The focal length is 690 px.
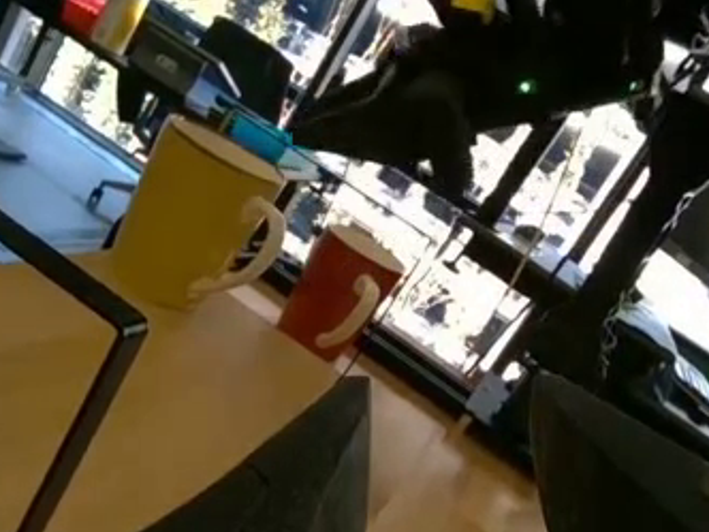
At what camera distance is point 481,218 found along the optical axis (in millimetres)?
1303

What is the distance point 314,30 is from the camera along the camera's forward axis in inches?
131.58

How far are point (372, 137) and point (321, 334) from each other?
1.080ft

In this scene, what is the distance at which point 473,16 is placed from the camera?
374mm

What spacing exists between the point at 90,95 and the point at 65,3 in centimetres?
145.0

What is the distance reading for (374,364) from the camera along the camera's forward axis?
0.80 metres

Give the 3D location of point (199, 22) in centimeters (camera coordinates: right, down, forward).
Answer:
(-75.6, -119.4, 344.5)

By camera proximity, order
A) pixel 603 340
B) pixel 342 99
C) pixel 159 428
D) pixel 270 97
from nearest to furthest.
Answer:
pixel 159 428 < pixel 342 99 < pixel 603 340 < pixel 270 97

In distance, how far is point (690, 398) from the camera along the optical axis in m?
1.27

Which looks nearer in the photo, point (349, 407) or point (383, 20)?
point (349, 407)

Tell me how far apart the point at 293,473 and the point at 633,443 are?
3.9cm

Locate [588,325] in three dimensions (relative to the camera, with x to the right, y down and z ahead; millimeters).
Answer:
(238, 61, 693)

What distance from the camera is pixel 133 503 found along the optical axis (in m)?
0.31

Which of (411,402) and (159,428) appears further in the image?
(411,402)

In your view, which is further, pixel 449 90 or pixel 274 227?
pixel 274 227

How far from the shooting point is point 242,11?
3395mm

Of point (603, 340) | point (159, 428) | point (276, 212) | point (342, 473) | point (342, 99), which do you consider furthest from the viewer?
point (603, 340)

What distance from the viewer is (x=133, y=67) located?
2.17m

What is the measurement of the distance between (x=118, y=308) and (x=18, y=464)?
0.585ft

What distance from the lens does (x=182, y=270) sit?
0.52 metres

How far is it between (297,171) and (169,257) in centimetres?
173.7

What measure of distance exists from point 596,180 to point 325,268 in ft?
8.63

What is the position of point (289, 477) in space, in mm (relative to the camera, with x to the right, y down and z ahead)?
(-7, 22, 70)
